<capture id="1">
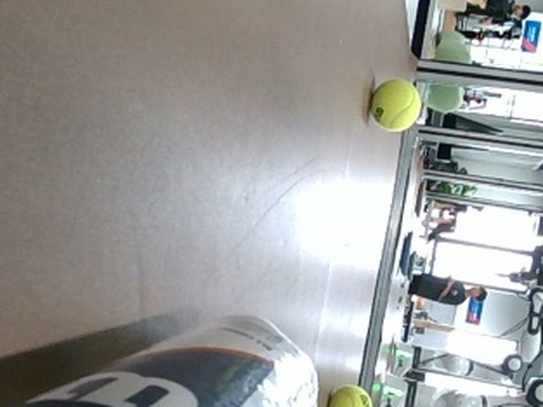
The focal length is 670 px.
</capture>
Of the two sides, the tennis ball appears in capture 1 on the right.
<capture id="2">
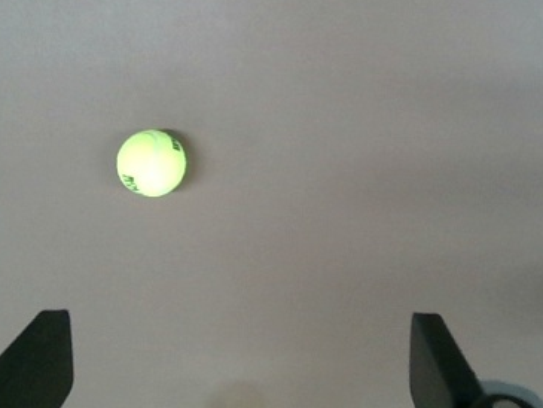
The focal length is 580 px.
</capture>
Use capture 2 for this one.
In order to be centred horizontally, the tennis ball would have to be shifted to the right.
